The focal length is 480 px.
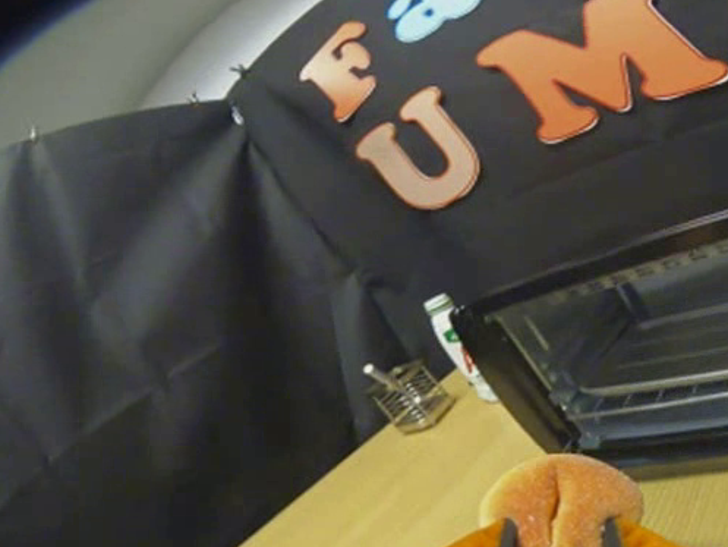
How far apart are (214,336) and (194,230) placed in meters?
0.313

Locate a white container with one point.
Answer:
[447, 333]

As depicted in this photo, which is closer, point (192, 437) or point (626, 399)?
point (626, 399)

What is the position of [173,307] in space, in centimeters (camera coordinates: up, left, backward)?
(-6.9, 50.0, -116.4)

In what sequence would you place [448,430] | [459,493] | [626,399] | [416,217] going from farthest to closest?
[416,217], [448,430], [459,493], [626,399]

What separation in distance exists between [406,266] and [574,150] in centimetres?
55.7

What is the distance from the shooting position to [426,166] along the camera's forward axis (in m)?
1.009

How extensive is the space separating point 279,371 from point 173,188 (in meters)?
0.637

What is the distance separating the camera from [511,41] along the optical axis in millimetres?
746

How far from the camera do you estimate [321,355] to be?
1309mm

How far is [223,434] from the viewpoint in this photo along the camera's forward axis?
1.143 meters

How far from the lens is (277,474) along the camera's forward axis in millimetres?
1176

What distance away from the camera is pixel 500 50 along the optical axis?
30.28 inches

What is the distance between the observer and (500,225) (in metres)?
0.943

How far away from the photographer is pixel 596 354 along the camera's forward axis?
1.254 ft

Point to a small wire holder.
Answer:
[409, 395]

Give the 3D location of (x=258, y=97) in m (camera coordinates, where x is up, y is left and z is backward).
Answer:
(0.577, 0.355, -1.289)

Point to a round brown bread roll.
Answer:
[563, 515]

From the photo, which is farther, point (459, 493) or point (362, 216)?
point (362, 216)

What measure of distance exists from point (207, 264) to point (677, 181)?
108.7cm
